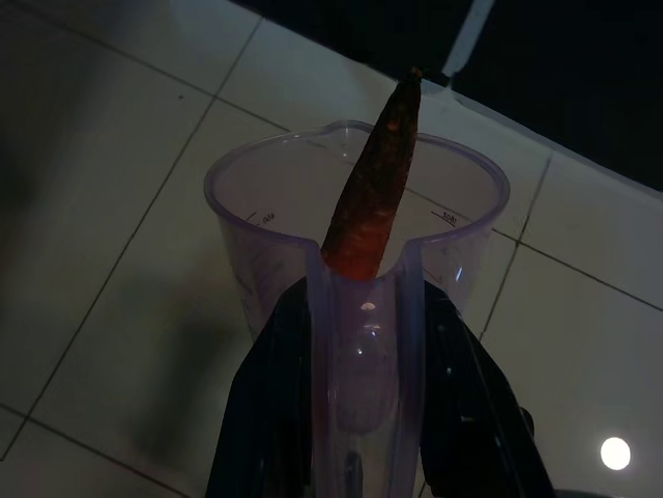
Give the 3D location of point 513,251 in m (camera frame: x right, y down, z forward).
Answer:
(0.308, 0.007, 0.727)

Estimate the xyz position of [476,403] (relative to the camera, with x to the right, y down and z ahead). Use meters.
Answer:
(0.022, 0.025, 0.067)

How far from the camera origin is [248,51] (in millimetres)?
759

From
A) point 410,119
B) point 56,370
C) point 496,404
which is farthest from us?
point 56,370

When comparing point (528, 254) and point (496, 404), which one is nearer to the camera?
point (496, 404)

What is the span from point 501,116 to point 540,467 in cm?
75.6

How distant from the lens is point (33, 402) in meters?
0.613

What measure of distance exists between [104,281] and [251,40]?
19.52 inches

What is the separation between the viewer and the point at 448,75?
0.714 metres

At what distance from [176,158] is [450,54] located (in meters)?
0.508

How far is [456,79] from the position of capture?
716 millimetres

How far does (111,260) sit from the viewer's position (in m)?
0.715

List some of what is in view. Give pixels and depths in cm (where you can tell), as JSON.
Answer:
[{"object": "clear plastic measuring cup", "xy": [367, 379]}, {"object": "orange carrot", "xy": [372, 202], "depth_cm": 11.0}]

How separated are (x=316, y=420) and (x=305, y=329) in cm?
1.6

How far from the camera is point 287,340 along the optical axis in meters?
0.077

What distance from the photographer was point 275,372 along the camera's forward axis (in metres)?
0.071

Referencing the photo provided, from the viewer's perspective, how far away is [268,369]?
0.236ft

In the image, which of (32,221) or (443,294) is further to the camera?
(32,221)
